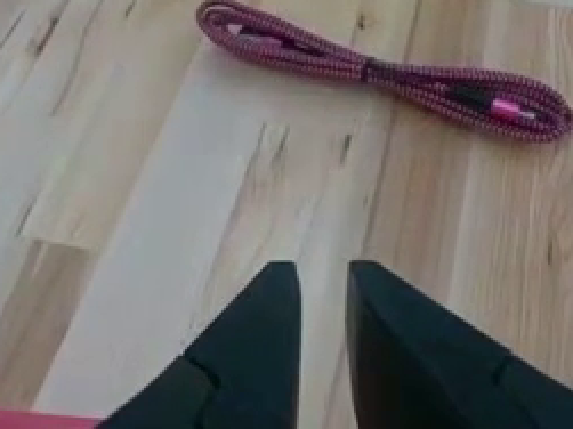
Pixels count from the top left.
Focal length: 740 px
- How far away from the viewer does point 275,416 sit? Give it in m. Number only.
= 0.066
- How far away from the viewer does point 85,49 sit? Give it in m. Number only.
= 0.361
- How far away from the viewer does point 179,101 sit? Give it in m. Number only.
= 0.336
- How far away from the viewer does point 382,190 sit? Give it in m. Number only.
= 0.302
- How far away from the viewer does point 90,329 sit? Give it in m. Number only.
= 0.276
